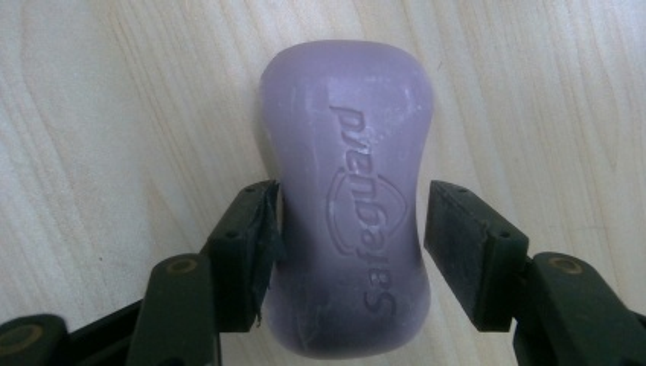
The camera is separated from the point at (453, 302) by 5.3 inches.
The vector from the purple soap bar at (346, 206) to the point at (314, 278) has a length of 0.7 inches.
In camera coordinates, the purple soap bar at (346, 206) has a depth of 3.2 inches.
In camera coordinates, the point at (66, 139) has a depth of 4.1 inches.
